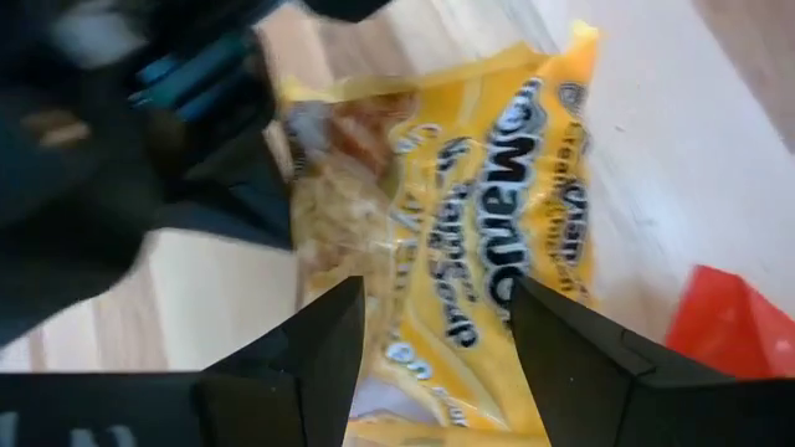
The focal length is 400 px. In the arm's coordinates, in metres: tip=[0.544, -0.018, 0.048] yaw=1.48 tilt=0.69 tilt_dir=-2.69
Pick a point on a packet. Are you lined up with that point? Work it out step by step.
Packet: at (442, 162)
Going straight down, the gripper lands at: (452, 294)
Offset right in the image ~ -0.001 m
Offset up in the image ~ 0.039 m
Image right, in the arm's axes = (cos(yaw), sin(yaw)) = (cos(1.48), sin(1.48)) = (0.091, 0.996)
Image up, in the arm's axes = (-sin(yaw), cos(yaw)) = (-0.996, 0.091)
Move = offset right * image right + offset up * image up = -0.001 * (0.091, 0.996) + 0.039 * (-0.996, 0.091) = (-0.039, 0.003) m
Goal = tip + move = (0.544, -0.018) + (-0.039, 0.003) = (0.505, -0.015) m
Distance to move = sqrt((-0.039)**2 + 0.003**2) = 0.039 m
Lined up (within 0.02 m)? 0.039 >= 0.02, so no
